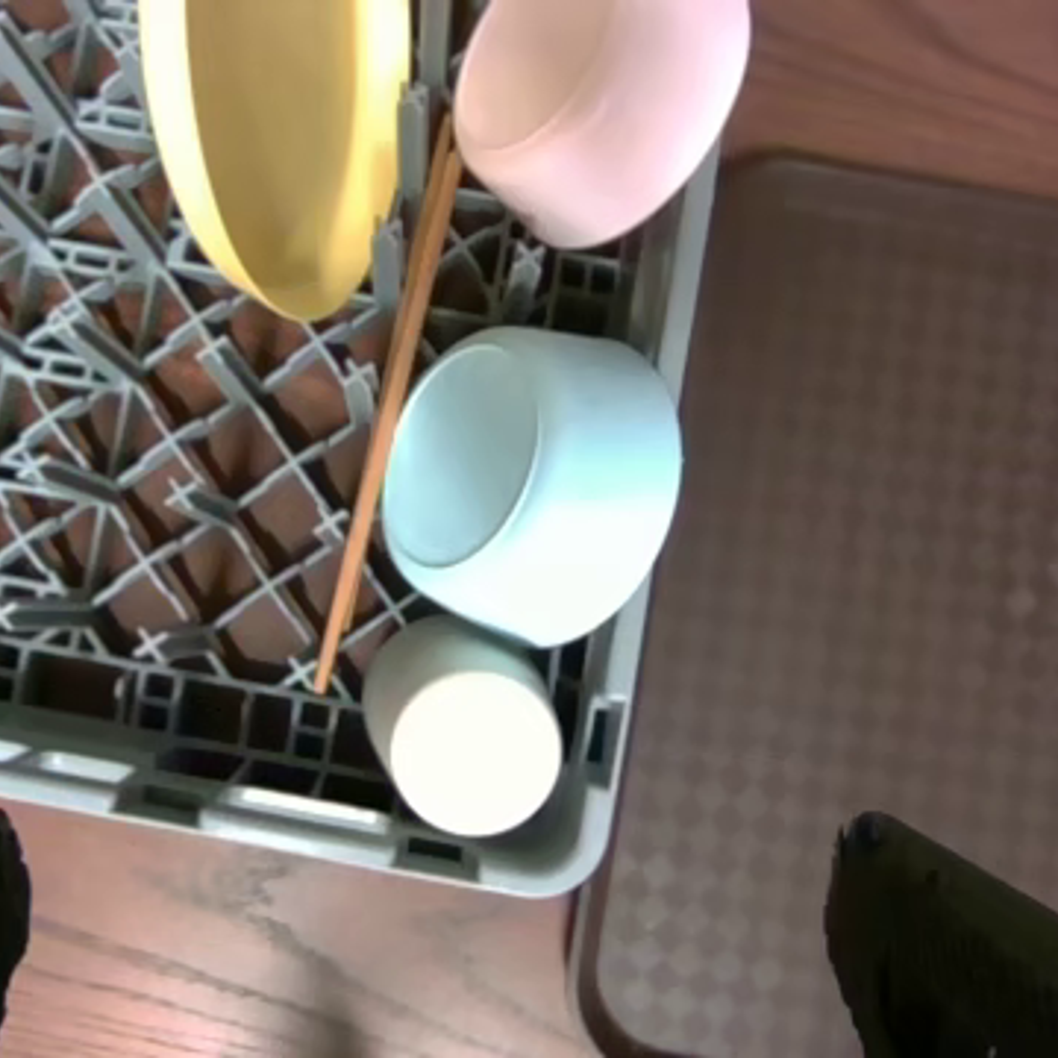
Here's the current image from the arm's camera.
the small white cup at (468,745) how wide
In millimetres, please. 60mm
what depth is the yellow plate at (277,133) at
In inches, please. 13.9in
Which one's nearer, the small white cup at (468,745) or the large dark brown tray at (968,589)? the small white cup
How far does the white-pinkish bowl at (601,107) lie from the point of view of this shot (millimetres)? 325mm
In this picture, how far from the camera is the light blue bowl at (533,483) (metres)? 0.303m
